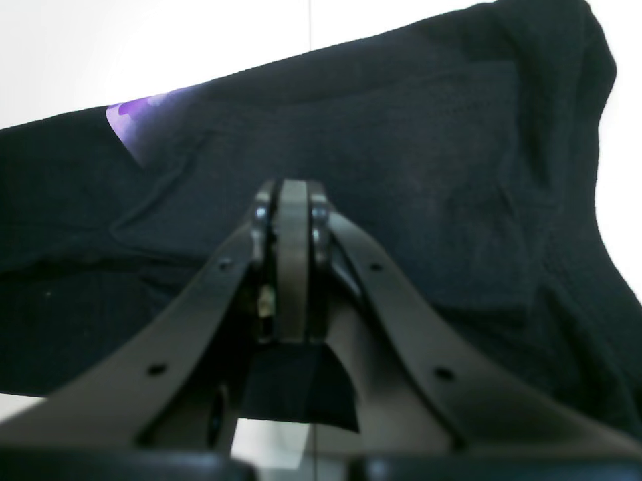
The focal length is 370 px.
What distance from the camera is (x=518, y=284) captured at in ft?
0.521

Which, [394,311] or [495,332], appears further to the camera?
[495,332]

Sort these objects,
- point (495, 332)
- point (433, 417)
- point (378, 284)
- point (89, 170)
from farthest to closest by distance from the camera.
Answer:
point (89, 170), point (495, 332), point (378, 284), point (433, 417)

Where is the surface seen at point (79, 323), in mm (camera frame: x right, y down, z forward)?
(-149, 51, 217)

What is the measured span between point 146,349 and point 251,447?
0.524 feet

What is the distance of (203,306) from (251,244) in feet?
0.078

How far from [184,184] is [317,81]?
0.093 meters

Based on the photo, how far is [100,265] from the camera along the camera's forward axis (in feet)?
0.702

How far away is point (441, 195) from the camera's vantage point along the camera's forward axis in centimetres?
17.4

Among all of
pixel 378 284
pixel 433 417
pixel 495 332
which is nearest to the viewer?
pixel 433 417

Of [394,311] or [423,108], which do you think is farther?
[423,108]

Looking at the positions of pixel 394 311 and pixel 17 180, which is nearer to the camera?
pixel 394 311

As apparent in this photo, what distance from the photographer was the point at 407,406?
6.1 cm

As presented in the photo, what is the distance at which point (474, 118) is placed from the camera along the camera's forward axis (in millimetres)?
172

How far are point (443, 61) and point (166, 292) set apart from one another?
19.0 centimetres

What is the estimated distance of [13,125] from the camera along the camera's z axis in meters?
0.258

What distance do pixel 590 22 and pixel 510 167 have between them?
0.245 feet

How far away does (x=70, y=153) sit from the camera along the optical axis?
23.1 centimetres

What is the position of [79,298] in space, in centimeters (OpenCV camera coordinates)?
(-15.0, 3.6, 21.8)

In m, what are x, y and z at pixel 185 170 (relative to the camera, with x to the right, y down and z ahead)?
(-0.078, -0.040, 0.205)

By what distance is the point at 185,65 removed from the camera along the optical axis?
22.8cm

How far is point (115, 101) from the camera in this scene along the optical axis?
0.776 feet

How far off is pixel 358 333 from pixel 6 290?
0.869 ft
